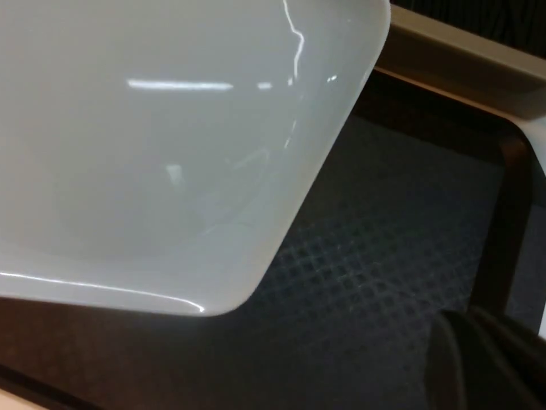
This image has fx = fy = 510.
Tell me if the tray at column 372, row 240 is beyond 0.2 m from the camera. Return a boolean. true
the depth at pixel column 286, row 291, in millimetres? around 347 mm
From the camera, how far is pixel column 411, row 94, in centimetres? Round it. around 40 cm
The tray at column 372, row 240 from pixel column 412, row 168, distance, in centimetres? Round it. around 6 cm
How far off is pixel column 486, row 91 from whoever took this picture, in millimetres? around 375 mm
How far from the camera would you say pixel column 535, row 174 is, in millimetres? around 368 mm
